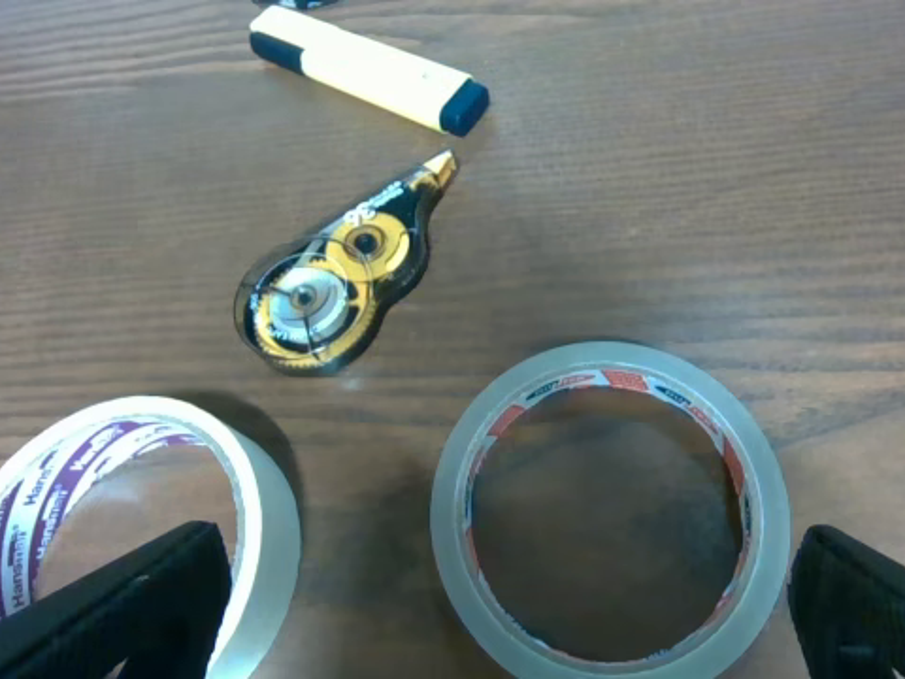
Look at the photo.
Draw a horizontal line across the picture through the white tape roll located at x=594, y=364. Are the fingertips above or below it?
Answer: Below
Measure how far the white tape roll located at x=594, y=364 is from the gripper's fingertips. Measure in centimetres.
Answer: 9 centimetres
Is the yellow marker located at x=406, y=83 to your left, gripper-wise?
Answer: Yep
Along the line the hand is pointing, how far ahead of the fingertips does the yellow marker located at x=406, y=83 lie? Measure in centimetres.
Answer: 19 centimetres
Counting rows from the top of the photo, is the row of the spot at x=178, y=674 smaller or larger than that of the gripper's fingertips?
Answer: Larger
